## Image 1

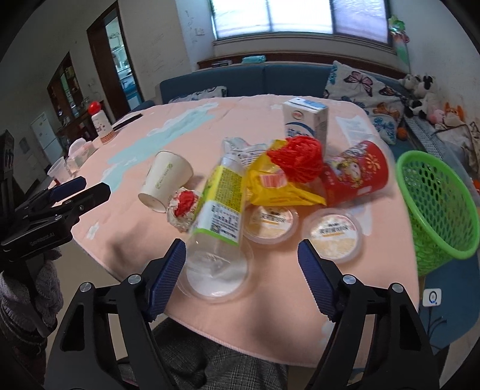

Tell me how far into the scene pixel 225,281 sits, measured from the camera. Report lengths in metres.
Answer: Measured from the camera, pixel 225,281 is 0.189m away.
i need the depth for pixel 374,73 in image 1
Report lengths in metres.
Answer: The camera is separated from pixel 374,73 in image 1 by 0.969m.
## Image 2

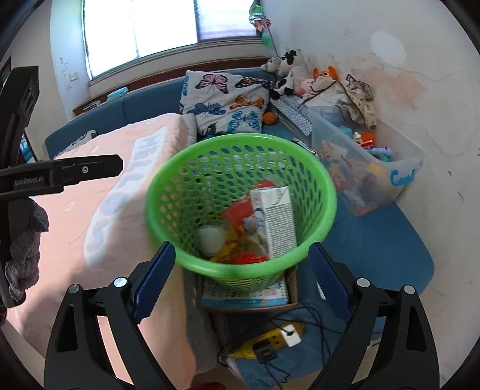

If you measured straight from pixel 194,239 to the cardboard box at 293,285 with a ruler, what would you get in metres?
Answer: A straight line from pixel 194,239 to the cardboard box at 293,285 would be 0.225m long.
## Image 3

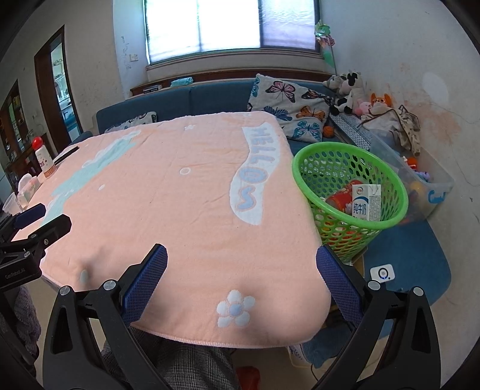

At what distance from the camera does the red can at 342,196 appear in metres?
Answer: From the viewpoint of this photo, the red can at 342,196 is 0.382m away.
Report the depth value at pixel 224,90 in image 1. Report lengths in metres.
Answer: The camera sees pixel 224,90 in image 1 at a depth of 1.301m.
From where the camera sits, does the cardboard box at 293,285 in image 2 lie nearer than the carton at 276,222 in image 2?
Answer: no
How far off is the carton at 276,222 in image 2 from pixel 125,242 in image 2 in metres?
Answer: Pixel 125,242 in image 2 and the carton at 276,222 in image 2 are 0.205m apart.
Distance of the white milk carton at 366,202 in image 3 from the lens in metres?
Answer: The distance between the camera and the white milk carton at 366,202 in image 3 comes out to 0.317m.
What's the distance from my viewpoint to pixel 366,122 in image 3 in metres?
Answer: Pixel 366,122 in image 3 lies at roughly 0.847m from the camera.
